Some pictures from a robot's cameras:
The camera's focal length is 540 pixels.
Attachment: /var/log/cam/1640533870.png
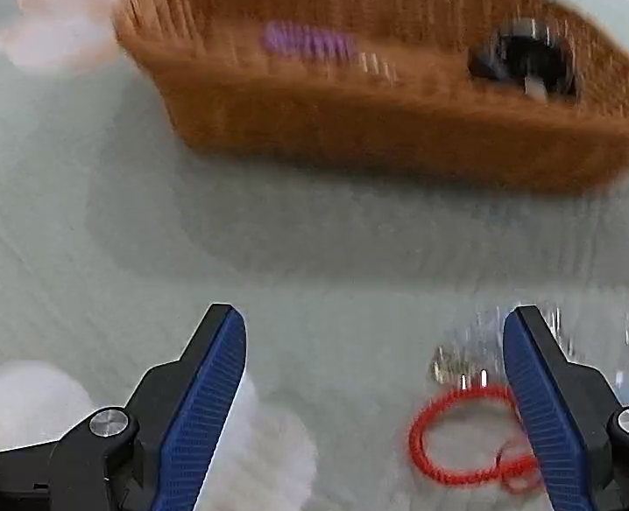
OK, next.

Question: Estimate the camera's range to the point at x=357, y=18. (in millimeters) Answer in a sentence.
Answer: The point at x=357, y=18 has a depth from the camera of 330 mm.

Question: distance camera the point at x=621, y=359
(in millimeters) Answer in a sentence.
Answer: The depth of the point at x=621, y=359 is 198 mm.

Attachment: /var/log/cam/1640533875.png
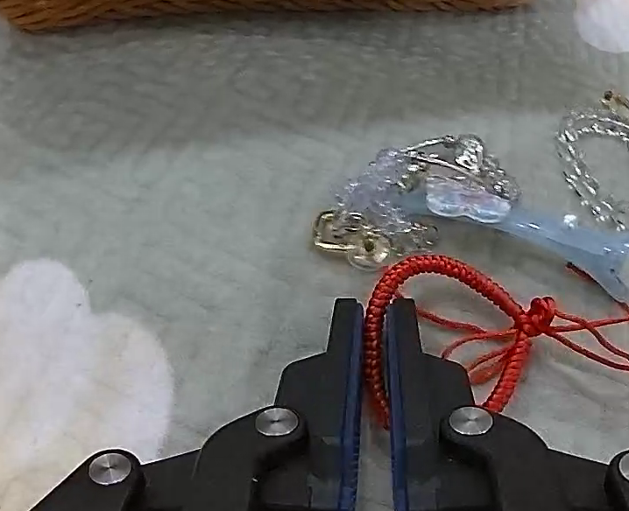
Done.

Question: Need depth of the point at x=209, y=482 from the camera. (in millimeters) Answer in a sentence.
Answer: In camera coordinates, the point at x=209, y=482 has a depth of 71 mm.

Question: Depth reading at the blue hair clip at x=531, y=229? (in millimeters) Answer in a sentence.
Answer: The blue hair clip at x=531, y=229 has a depth from the camera of 136 mm.

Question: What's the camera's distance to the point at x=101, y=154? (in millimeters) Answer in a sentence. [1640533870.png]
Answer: The point at x=101, y=154 appears at a camera distance of 228 mm.

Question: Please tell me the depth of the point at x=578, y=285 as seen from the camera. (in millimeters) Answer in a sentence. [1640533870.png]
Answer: Measured from the camera, the point at x=578, y=285 is 225 mm away.

